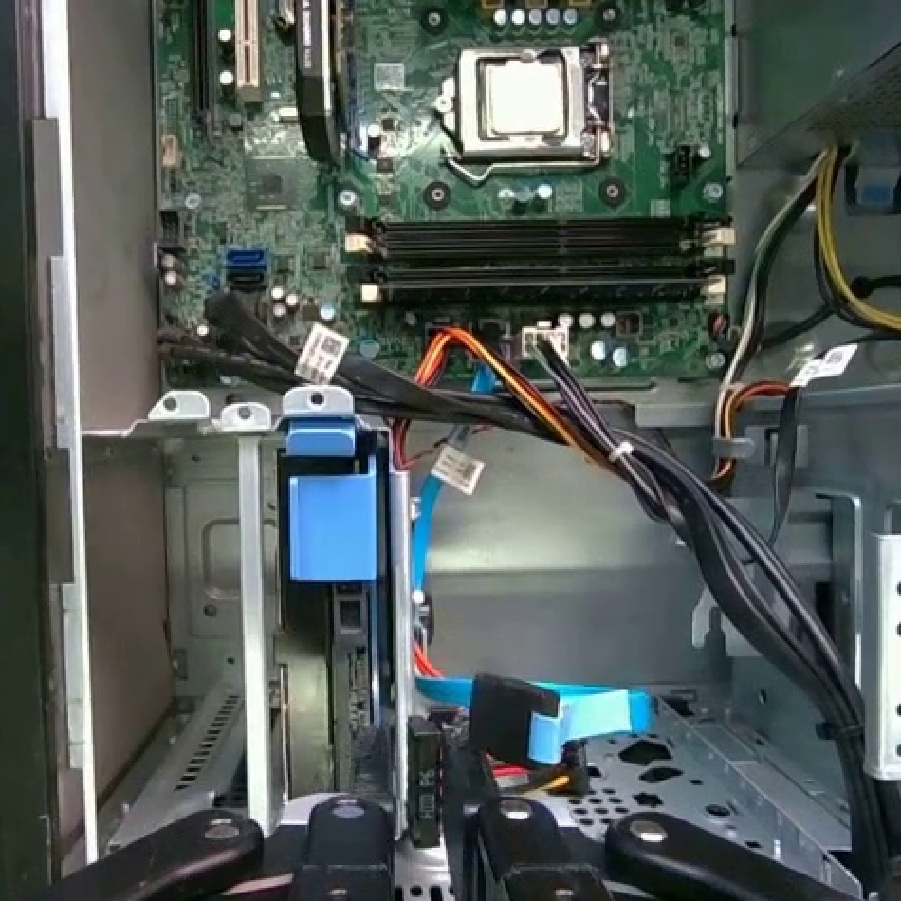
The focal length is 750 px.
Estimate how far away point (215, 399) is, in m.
0.34
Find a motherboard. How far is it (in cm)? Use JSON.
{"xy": [395, 171], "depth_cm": 32.3}
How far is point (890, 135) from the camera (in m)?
0.30
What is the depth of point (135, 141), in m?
0.30
